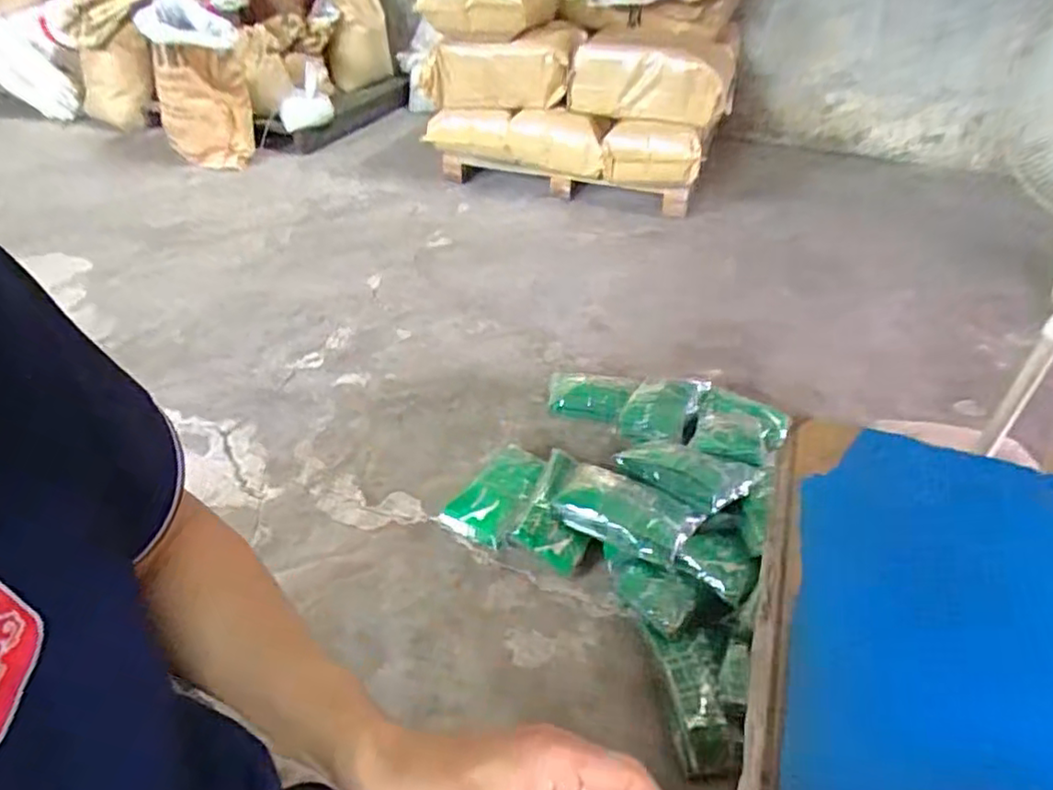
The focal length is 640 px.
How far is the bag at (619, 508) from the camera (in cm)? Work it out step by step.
Edge pixels: (561, 484), (686, 541)
Physical size ≈ 28.8 cm
Apparent size = √((686 − 561)² + (541 − 484)²) = 137 px
Depth = focal length × physical size / apparent size = 640 × 28.8 / 137 = 134.5 cm
